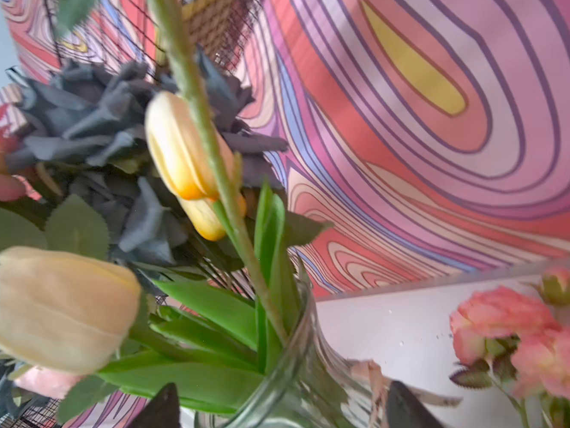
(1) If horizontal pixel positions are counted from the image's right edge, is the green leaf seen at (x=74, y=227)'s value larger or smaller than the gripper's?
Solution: larger
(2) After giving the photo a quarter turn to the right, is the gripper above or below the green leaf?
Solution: below
